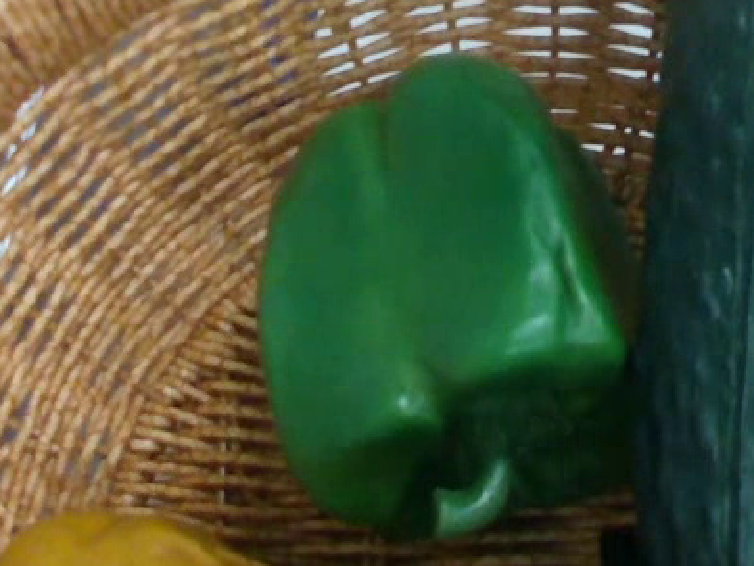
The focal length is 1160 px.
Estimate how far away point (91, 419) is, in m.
0.252
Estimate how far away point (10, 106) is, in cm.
22.9
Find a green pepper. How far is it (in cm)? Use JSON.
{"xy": [449, 269], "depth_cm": 18.1}
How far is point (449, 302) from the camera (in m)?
0.179
